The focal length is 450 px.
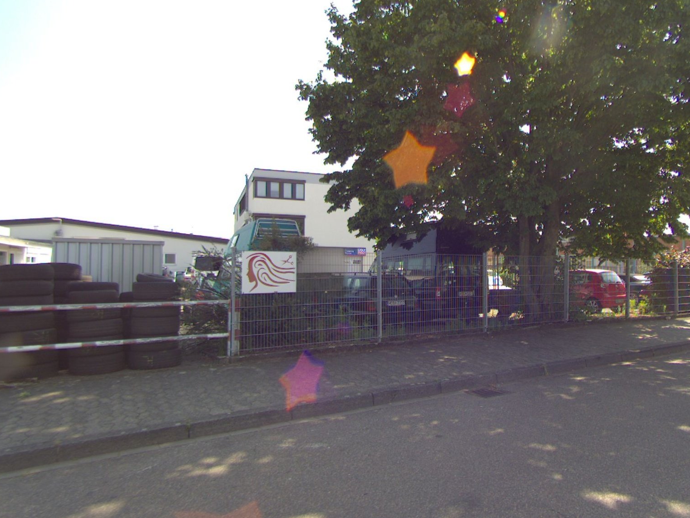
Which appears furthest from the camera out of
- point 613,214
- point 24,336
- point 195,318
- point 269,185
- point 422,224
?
point 269,185

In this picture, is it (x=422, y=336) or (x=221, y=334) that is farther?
(x=422, y=336)

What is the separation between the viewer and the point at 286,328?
24.0ft

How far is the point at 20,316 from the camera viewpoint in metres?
5.69

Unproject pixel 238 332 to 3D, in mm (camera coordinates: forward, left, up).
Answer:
(7545, 1762, -1171)

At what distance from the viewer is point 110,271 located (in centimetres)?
1004

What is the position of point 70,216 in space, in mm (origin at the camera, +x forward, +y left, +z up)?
(39814, 23313, 3526)

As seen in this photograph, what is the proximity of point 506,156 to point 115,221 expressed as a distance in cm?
3935

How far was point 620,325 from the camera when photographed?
32.4 ft

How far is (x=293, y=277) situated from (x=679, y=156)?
10.3 metres

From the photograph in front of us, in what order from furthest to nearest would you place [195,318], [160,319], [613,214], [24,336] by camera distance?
[613,214] > [195,318] > [160,319] > [24,336]

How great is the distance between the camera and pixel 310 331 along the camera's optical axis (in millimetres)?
7894

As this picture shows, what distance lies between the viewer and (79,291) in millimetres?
6026

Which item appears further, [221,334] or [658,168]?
[658,168]

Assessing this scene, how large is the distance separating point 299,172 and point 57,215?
21.2 m

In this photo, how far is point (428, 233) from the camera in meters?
11.8

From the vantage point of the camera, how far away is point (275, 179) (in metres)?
47.5

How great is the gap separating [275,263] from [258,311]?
0.75 metres

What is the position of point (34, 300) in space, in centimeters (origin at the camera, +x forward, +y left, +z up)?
(576, 379, -48)

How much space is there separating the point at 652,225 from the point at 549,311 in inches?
234

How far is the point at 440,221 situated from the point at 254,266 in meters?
6.07

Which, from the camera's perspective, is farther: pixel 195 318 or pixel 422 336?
pixel 422 336

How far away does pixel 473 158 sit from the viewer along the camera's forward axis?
1009cm
